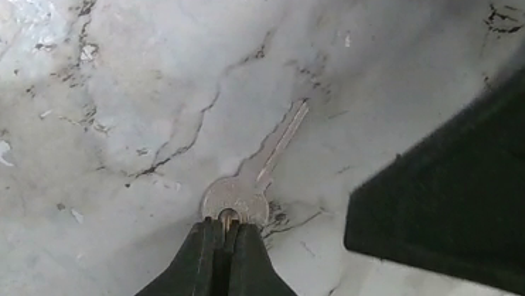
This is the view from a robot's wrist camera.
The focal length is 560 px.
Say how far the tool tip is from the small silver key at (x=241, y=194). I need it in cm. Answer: 1.7
